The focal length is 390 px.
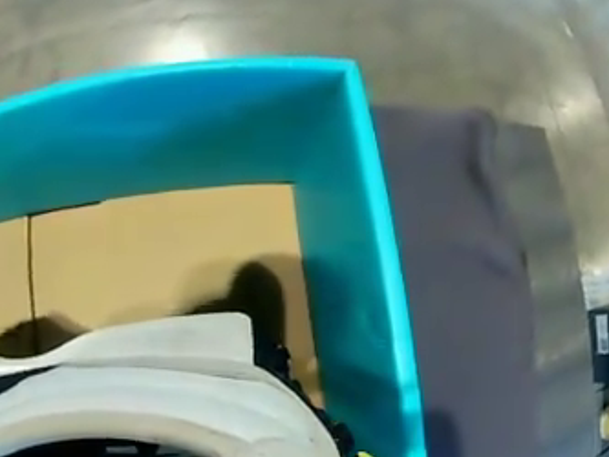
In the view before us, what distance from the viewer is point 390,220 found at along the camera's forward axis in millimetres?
155

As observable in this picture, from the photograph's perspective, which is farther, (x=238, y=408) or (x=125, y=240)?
(x=125, y=240)

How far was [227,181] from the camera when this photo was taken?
0.27 metres

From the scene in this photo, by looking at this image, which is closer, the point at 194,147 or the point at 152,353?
the point at 152,353

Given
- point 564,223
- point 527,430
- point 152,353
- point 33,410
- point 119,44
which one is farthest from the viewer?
point 119,44

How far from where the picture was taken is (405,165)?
1.053 ft

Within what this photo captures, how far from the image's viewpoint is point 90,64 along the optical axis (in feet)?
3.71

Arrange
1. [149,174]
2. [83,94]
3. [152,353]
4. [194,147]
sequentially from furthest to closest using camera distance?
[149,174], [194,147], [83,94], [152,353]

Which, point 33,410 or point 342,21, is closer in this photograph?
point 33,410

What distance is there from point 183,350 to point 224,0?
1.55m

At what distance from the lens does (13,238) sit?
236 millimetres

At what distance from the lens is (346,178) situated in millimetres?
179

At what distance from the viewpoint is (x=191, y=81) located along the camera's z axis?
0.16 meters

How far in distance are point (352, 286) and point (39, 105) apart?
175 millimetres

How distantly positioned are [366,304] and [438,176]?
198mm

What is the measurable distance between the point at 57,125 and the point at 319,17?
144.5 cm

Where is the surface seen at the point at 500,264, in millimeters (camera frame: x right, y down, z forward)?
(180, 27, 323)

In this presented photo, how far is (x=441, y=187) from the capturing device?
32.5cm

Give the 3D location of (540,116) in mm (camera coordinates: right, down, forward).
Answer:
(1063, -587, 1510)

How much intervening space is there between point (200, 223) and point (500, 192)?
0.897 feet

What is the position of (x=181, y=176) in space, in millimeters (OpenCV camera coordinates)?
(-82, -38, 251)

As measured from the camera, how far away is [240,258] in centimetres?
26.7

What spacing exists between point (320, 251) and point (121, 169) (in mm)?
136
